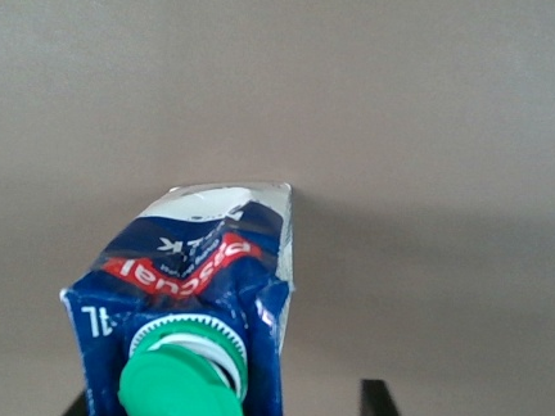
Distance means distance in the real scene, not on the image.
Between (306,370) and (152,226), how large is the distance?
0.577 ft

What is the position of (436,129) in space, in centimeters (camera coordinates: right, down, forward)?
(9.5, -4.7, 29.9)

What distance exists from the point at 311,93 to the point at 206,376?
8.37 inches

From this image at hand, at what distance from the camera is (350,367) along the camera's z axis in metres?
0.33

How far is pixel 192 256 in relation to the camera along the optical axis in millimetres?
180

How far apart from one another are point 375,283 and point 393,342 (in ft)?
0.14

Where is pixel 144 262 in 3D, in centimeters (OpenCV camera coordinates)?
(-4.0, 1.6, 14.9)

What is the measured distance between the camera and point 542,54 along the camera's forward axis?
29.1 cm

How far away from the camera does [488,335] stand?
0.32 metres

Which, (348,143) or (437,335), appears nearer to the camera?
(348,143)

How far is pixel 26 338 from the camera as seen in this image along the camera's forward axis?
1.057 feet

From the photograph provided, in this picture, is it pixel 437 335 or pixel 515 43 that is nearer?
pixel 515 43

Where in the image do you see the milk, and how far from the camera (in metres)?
(193, 357), 0.116 metres

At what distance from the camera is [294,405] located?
0.33 meters

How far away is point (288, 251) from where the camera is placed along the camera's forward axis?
0.24 m

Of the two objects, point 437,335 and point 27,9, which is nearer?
point 27,9

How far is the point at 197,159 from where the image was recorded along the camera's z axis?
302mm

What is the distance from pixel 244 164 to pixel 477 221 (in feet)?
0.49
